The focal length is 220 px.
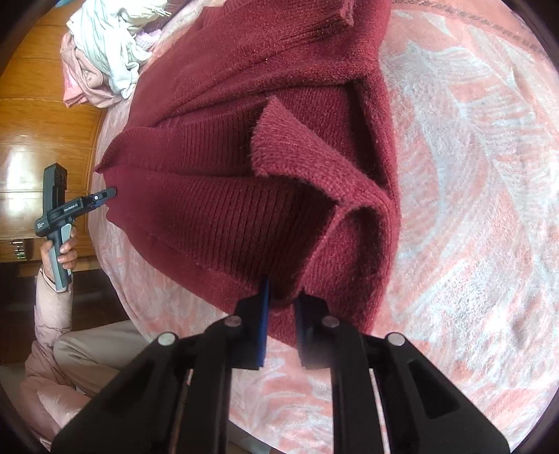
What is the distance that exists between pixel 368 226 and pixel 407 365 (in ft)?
0.23

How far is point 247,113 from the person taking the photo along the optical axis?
0.15 metres

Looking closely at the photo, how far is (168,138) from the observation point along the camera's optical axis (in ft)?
0.70

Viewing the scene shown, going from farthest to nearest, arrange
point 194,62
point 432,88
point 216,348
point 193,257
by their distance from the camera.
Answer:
point 194,62 > point 193,257 > point 432,88 > point 216,348

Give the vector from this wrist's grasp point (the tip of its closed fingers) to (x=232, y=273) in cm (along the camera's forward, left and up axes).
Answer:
(1.3, 3.5, 0.6)

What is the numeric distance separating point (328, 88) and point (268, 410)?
296mm

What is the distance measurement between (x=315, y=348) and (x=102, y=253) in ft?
2.16

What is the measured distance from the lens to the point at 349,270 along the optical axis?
0.11 metres

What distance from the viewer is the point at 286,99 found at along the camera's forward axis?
0.462 feet

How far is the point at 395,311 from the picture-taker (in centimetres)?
11.2

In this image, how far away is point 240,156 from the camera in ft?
0.51

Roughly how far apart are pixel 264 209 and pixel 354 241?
5.5cm

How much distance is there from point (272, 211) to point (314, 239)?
0.03m

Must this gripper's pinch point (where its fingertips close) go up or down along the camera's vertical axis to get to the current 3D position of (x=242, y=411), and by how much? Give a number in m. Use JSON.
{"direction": "down", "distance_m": 0.183}

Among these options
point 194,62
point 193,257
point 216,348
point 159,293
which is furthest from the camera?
point 159,293

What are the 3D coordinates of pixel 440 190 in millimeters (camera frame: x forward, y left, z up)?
(98, -92, 23)

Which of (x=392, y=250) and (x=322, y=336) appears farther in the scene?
(x=392, y=250)

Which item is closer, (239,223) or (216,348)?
(216,348)

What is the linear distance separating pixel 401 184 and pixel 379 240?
0.04 m

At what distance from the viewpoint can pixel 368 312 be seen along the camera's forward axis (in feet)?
0.34

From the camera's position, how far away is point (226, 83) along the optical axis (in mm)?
165

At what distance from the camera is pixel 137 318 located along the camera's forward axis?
0.30 metres

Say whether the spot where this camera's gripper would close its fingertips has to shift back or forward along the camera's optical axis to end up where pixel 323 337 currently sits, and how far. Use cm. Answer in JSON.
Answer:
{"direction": "back", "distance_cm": 5.4}

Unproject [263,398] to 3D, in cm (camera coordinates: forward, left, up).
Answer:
(17.0, 1.8, -17.5)

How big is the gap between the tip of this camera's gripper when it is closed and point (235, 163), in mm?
99

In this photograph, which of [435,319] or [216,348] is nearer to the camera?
[216,348]

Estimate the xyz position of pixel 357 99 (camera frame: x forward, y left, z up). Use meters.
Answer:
(0.112, -0.048, 0.082)
